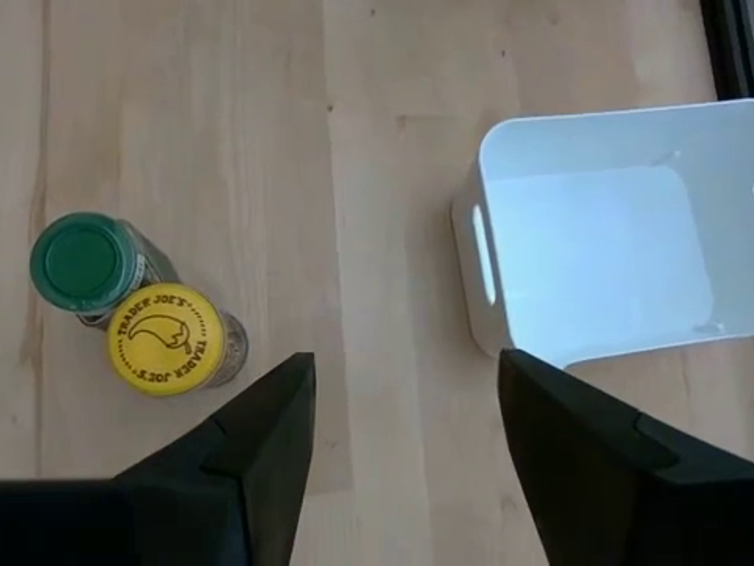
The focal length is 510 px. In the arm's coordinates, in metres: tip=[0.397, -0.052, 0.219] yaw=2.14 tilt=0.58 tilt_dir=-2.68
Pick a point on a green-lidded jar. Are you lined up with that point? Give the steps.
Green-lidded jar: pixel (96, 260)
Going straight down, the gripper lands at: (347, 389)
Gap right in the picture ≈ -0.116 m
Gap up in the picture ≈ 0.053 m
Picture right, in the arm's axes = (cos(yaw), sin(yaw)) = (cos(2.14), sin(2.14)) = (-0.539, 0.842)
Picture up, in the arm's axes = (-sin(yaw), cos(yaw)) = (-0.842, -0.539)
Move = gap right × picture right + gap up × picture up = -0.116 × (-0.539, 0.842) + 0.053 × (-0.842, -0.539) = (0.018, -0.126) m
Goal = tip + move = (0.397, -0.052) + (0.018, -0.126) = (0.415, -0.178) m
Length of the move = √(0.018² + (-0.126)²) = 0.127 m
Lined up (within 0.02 m)? 0.127 ≥ 0.02, so no
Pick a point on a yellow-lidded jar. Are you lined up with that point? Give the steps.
Yellow-lidded jar: pixel (176, 338)
Going straight down, the gripper lands at: (347, 389)
Gap right in the picture ≈ -0.079 m
Gap up in the picture ≈ 0.019 m
Picture right, in the arm's axes = (cos(yaw), sin(yaw)) = (cos(2.14), sin(2.14)) = (-0.539, 0.842)
Picture up, in the arm's axes = (-sin(yaw), cos(yaw)) = (-0.842, -0.539)
Move = gap right × picture right + gap up × picture up = -0.079 × (-0.539, 0.842) + 0.019 × (-0.842, -0.539) = (0.027, -0.077) m
Goal = tip + move = (0.397, -0.052) + (0.027, -0.077) = (0.424, -0.129) m
Length of the move = √(0.027² + (-0.077)²) = 0.082 m
Lined up (within 0.02 m)? 0.082 ≥ 0.02, so no
